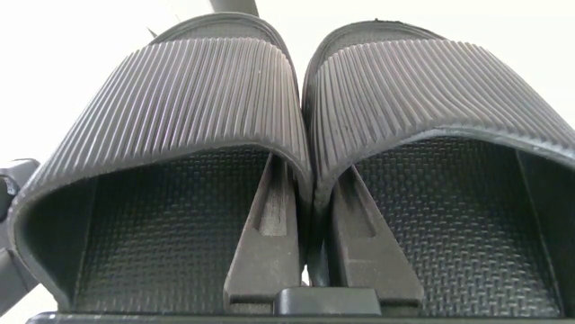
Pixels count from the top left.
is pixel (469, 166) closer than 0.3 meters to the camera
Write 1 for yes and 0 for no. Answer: 1
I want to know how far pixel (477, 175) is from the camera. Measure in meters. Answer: 0.119
